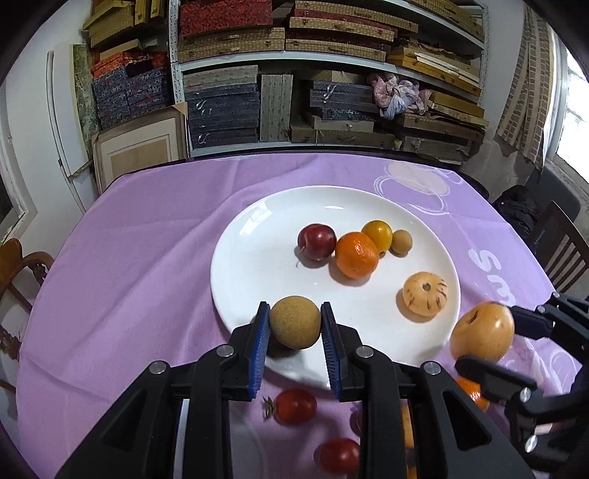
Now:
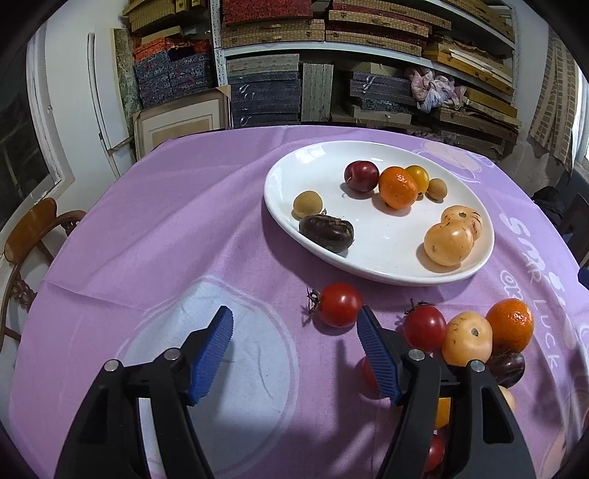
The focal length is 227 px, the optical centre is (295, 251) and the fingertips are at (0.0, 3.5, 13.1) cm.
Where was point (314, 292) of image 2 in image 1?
[269, 401]
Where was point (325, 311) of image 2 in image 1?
[282, 415]
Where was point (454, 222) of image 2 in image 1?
[418, 300]
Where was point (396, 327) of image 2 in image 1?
[352, 414]
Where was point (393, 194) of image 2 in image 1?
[351, 268]
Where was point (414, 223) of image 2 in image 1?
[375, 294]
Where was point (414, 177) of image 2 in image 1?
[375, 238]
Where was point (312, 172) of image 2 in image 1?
[259, 242]
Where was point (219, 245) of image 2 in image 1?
[176, 337]
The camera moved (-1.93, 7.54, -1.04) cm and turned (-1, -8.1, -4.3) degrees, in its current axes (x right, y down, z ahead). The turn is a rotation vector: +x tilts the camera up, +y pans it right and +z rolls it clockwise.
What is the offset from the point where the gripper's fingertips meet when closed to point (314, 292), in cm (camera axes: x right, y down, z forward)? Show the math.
In image 1: (269, 401)
Lens distortion: too large to triangulate
Depth ~ 15.0 cm
Right of the camera = (x - centre x) * depth / focal length = (314 - 295) * 15.0 / 227 = 1.3 cm
Down from the camera = (y - centre y) * depth / focal length = (292 - 251) * 15.0 / 227 = 2.7 cm
From the fingertips = (right, down, depth) - fingertips = (1.3, 2.7, 15.0) - (0.0, 3.5, 13.1) = (1.3, -0.8, 1.9) cm
Between the fingers? no
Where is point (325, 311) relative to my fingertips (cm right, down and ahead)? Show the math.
In image 1: (282, 415)
Lens distortion: too large to triangulate
Depth ~ 14.1 cm
Right of the camera ~ 1.9 cm
Down from the camera ~ 3.9 cm
From the fingertips = (right, down, depth) - fingertips = (1.9, 3.9, 14.1) - (0.0, 3.5, 13.1) = (1.9, 0.4, 1.0) cm
Between the fingers? maybe
